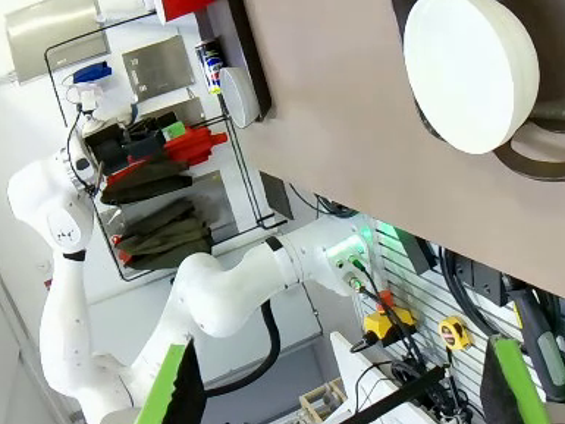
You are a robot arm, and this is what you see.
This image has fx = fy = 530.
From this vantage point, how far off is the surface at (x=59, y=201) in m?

The surface at (x=59, y=201) is at a depth of 0.87 m.

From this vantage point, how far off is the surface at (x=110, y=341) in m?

The surface at (x=110, y=341) is at a depth of 4.29 m.

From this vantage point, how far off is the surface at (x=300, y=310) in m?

The surface at (x=300, y=310) is at a depth of 4.50 m.

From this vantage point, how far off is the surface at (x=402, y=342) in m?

The surface at (x=402, y=342) is at a depth of 1.04 m.

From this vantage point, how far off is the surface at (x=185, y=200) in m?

The surface at (x=185, y=200) is at a depth of 4.41 m.

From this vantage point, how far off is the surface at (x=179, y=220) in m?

The surface at (x=179, y=220) is at a depth of 4.37 m.

